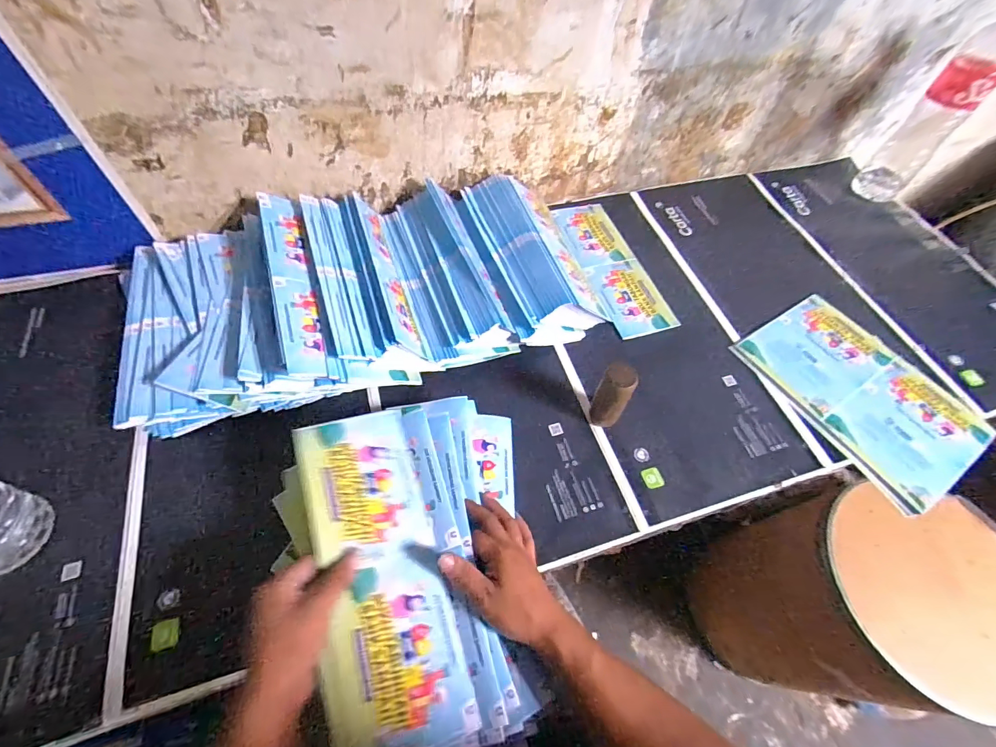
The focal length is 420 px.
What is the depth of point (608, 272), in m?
0.73
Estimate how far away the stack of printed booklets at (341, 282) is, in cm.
60.4
